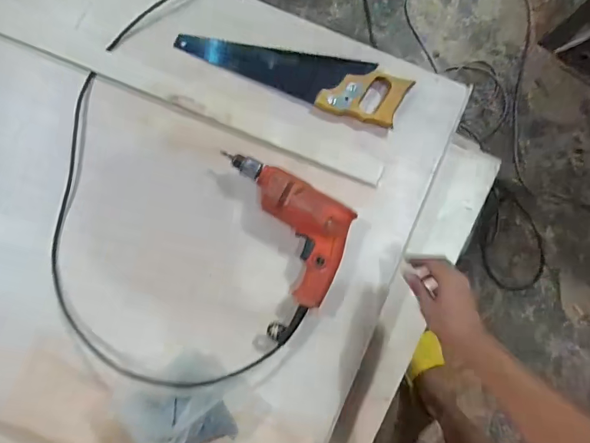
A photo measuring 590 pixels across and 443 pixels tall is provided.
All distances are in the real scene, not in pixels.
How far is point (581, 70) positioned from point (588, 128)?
0.505 ft

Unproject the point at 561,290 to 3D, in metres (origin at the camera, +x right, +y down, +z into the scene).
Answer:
(0.703, 0.181, 1.038)

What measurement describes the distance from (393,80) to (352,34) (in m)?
0.471

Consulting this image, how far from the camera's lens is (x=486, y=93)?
108.3cm

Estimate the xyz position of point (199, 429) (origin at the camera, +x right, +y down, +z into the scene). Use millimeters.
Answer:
(-140, 303, 574)

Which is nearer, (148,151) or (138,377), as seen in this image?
(138,377)

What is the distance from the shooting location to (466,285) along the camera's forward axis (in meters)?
0.509

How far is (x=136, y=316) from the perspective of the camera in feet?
2.025

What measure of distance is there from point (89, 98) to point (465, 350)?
69.0cm

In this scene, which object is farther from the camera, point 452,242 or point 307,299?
point 452,242

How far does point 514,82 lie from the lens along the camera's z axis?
1083 mm

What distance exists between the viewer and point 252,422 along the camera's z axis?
0.624 metres

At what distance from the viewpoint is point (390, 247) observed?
0.657m

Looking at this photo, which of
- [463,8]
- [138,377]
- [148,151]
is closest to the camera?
[138,377]

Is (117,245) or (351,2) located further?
(351,2)

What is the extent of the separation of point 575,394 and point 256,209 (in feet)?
3.232

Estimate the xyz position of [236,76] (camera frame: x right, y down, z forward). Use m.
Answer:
(-0.100, -0.247, 0.671)

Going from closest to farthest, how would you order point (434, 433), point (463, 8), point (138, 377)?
1. point (138, 377)
2. point (434, 433)
3. point (463, 8)

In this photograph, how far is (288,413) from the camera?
2.061 feet

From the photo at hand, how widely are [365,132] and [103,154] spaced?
1.454 ft

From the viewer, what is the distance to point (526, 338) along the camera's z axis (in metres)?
0.991

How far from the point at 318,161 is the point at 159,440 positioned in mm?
492

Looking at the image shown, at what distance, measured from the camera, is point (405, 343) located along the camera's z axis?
26.29 inches
